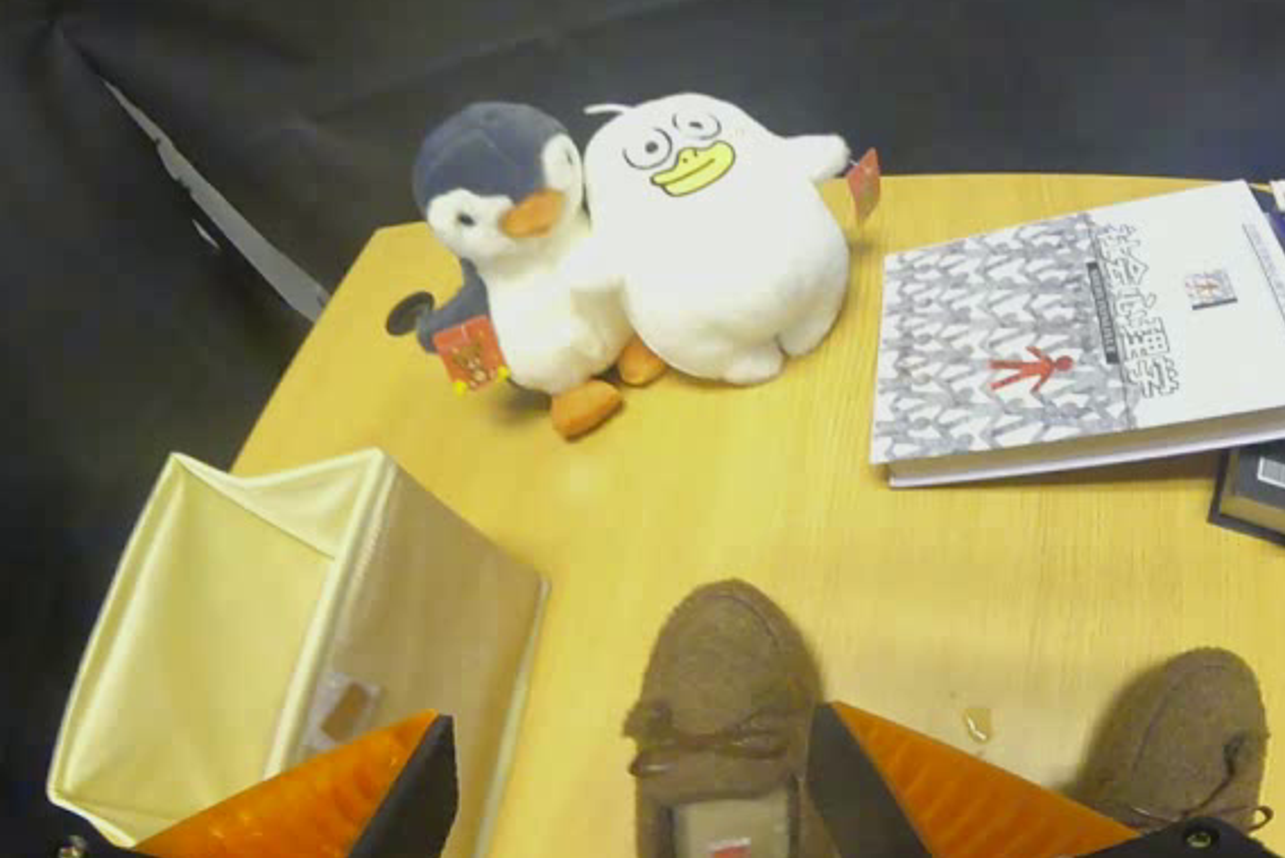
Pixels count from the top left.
Q: If this image loads line by line from the bottom up, which of the brown fuzzy moccasin shoe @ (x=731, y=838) or the plush penguin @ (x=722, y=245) appears on screen first?
A: The brown fuzzy moccasin shoe
Q: Which half of the picture (left or right) would you mask so that the storage box @ (x=320, y=612) disappears?
A: Left
Q: When rendering a z-buffer whose values increase with distance from the camera, which has the smaller value, the brown fuzzy moccasin shoe or the plush penguin?
A: The brown fuzzy moccasin shoe
Q: If the screen darkens row by row starting at the top, which of the brown fuzzy moccasin shoe or the plush penguin goes dark first?
A: The plush penguin
